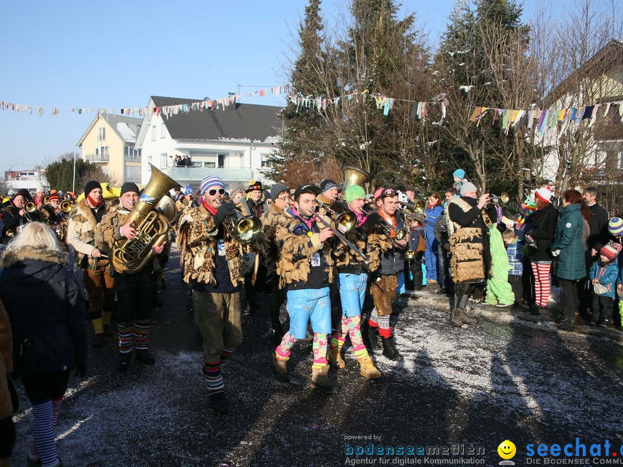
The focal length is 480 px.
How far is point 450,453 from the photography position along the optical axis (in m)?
3.71

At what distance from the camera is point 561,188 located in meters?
13.6

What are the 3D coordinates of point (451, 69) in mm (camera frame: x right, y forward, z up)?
(4792, 16629, 5600)

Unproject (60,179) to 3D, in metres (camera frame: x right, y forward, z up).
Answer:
(-24.07, 45.48, 5.19)

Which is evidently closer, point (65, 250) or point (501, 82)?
point (65, 250)

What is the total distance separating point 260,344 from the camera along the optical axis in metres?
6.30

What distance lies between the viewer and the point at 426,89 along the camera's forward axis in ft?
57.4

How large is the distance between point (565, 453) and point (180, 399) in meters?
3.30

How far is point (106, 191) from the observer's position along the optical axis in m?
7.46

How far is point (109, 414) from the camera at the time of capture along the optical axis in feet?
14.0

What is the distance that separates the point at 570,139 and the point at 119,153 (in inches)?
1959

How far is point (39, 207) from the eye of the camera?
8.97 meters

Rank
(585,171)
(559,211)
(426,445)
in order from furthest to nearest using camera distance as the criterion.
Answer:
(585,171)
(559,211)
(426,445)

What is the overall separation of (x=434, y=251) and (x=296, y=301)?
6.44 m

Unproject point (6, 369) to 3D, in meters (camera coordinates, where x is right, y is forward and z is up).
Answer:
(-1.53, 2.38, -0.68)

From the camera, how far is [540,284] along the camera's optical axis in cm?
799

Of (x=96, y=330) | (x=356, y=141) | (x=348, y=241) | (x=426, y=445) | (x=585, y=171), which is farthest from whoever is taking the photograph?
(x=356, y=141)

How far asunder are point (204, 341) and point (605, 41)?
514 inches

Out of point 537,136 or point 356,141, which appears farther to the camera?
point 356,141

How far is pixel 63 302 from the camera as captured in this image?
3409 millimetres

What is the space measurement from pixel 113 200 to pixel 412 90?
13192 millimetres

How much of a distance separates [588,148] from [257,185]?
9.36 metres

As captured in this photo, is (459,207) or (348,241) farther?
(459,207)
